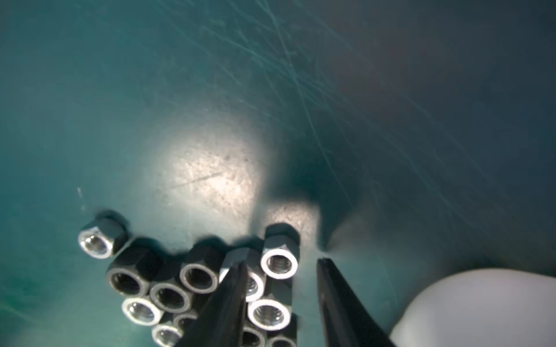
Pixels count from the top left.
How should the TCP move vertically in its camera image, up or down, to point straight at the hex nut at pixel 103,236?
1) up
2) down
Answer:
1) up
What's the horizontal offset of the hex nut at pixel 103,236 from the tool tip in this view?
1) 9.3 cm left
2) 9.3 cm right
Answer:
1) 9.3 cm left
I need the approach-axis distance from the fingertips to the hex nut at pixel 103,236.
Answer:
1.4 cm
